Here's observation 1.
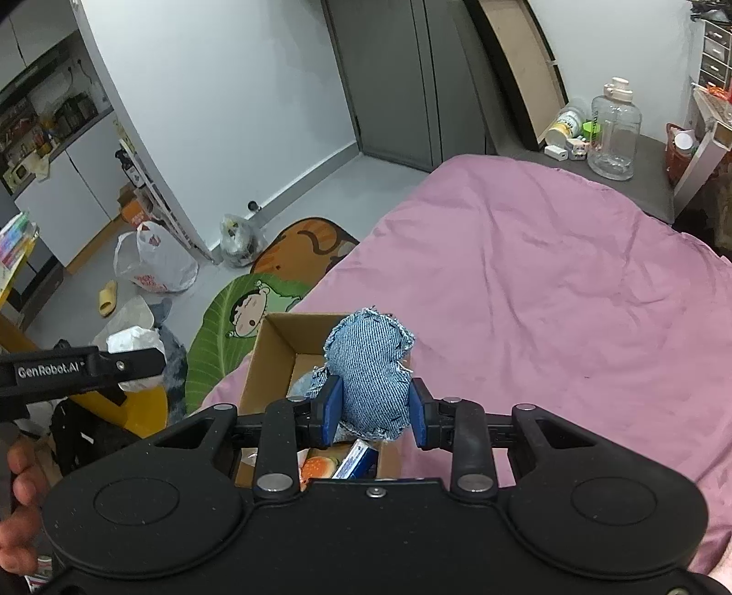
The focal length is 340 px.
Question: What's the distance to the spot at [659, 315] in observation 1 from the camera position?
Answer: The spot at [659, 315] in observation 1 sits about 352 millimeters away.

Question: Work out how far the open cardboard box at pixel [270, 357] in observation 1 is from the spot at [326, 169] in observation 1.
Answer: Straight line: 1352 millimeters.

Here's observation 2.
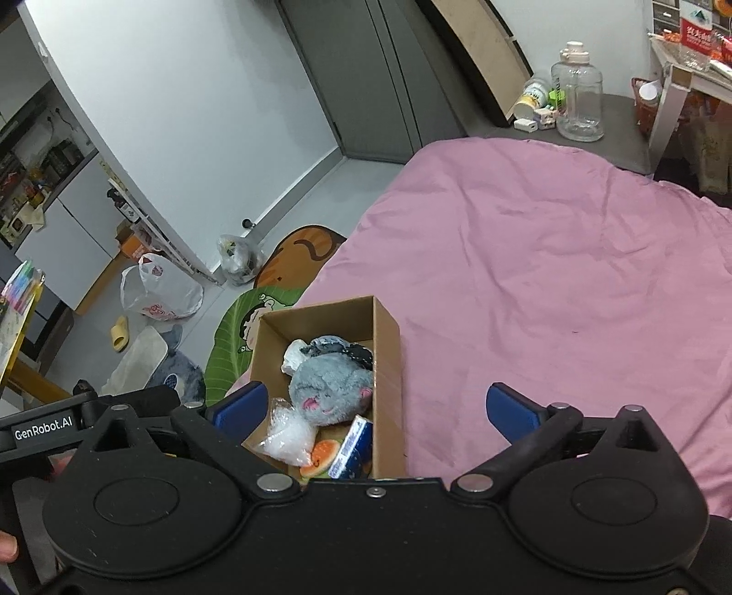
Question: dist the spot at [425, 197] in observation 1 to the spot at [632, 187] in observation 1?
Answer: approx 471 millimeters

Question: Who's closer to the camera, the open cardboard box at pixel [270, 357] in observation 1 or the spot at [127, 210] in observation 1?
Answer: The open cardboard box at pixel [270, 357] in observation 1 is closer to the camera.

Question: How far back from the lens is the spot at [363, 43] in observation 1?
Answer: Maybe 1114 millimeters.

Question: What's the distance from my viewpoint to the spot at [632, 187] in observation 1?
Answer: I'd estimate 553 millimeters.

